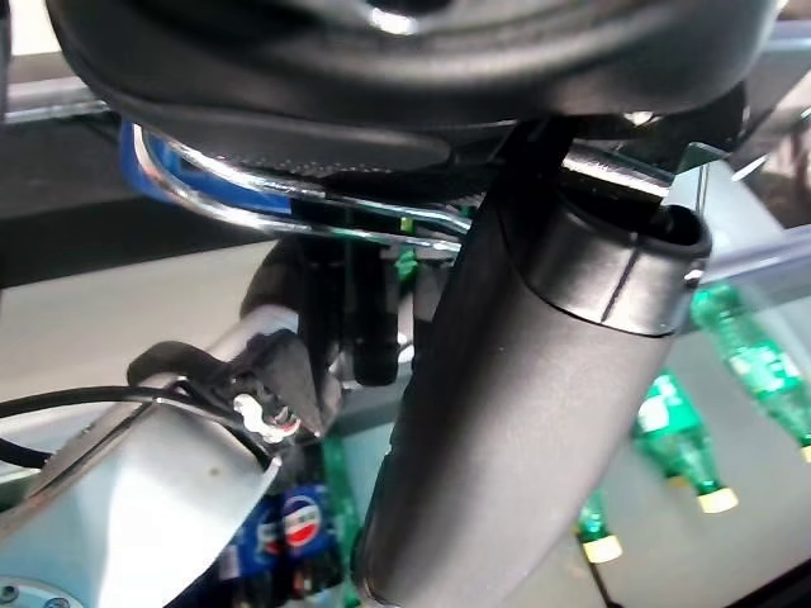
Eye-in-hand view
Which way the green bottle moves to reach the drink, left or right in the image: left.
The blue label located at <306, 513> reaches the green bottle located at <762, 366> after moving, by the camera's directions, 503 mm right, 164 mm up and 7 mm back.
